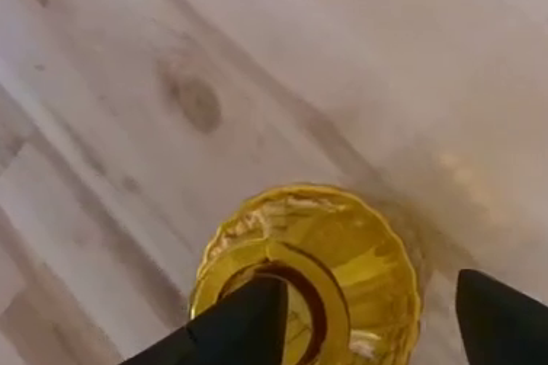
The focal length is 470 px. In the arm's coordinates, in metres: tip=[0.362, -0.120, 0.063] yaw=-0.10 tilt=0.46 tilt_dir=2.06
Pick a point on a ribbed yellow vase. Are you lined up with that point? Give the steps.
Ribbed yellow vase: at (305, 234)
Going straight down, the gripper lands at: (379, 291)
Error right in the picture ≈ -0.015 m
Error up in the picture ≈ 0.013 m
Picture right, in the arm's axes = (cos(yaw), sin(yaw)) = (cos(-0.10), sin(-0.10)) = (0.995, -0.100)
Picture up, in the arm's axes = (-sin(yaw), cos(yaw)) = (0.100, 0.995)
Move = error right × picture right + error up × picture up = -0.015 × (0.995, -0.100) + 0.013 × (0.100, 0.995) = (-0.014, 0.014) m
Goal = tip + move = (0.362, -0.120) + (-0.014, 0.014) = (0.348, -0.106) m
Length of the move = √((-0.014)² + 0.014²) = 0.01980 m
Lined up (within 0.02 m)? 0.01980 < 0.02, so yes
